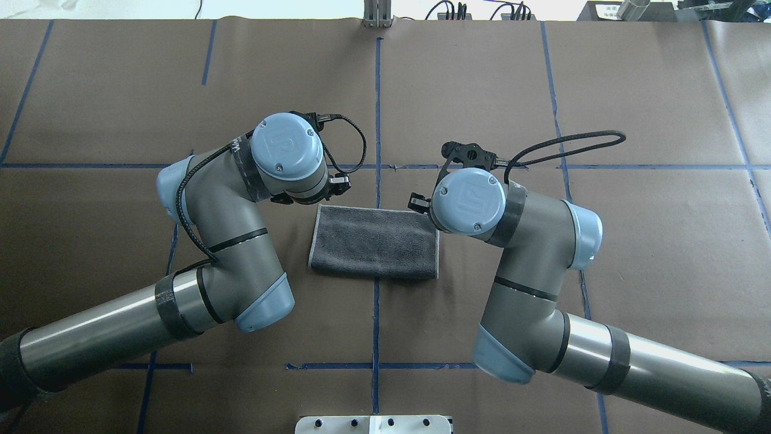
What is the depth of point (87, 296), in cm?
79.2
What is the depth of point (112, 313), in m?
0.470
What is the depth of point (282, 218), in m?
0.857
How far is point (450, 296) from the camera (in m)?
0.800
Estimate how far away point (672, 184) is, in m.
0.890
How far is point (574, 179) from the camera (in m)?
0.890
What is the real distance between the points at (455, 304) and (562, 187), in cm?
34.1
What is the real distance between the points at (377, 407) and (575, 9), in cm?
116.4
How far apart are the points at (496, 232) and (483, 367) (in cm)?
15.7
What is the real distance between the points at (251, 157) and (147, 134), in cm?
58.3
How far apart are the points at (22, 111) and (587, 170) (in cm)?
124.3
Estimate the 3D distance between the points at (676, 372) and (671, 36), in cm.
91.2
